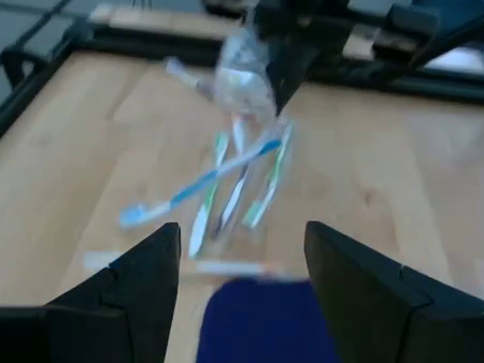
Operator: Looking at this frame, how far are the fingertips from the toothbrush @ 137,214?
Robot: 28.1 cm
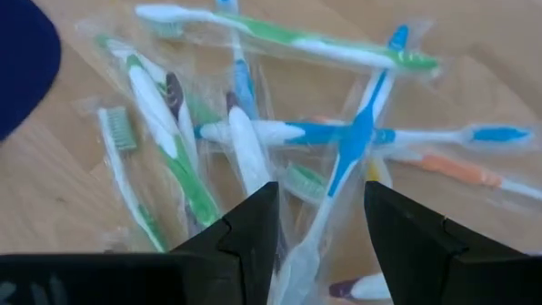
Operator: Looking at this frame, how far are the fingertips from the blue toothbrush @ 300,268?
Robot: 6.3 cm
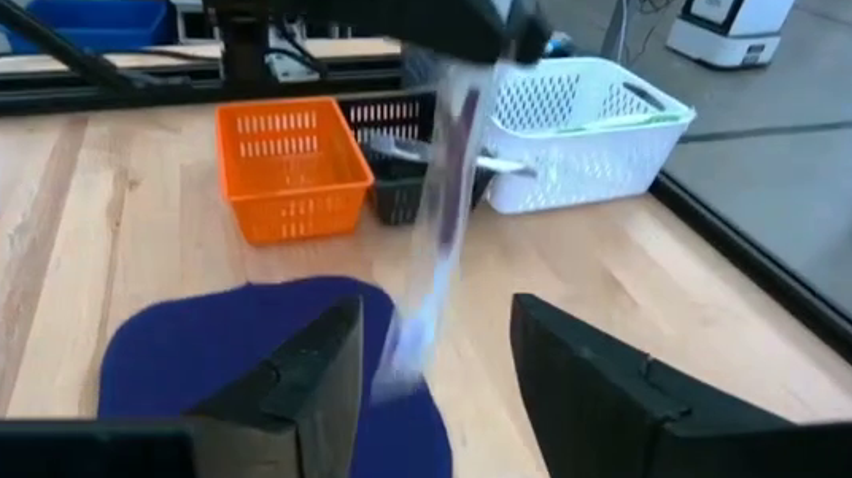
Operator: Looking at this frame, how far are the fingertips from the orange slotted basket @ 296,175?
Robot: 39.8 cm
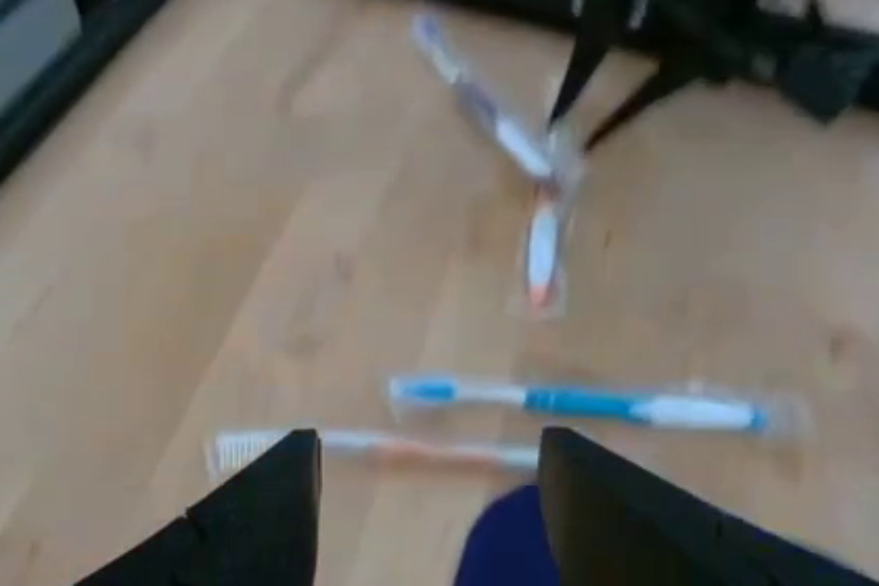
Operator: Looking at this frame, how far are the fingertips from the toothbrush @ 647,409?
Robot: 24.4 cm
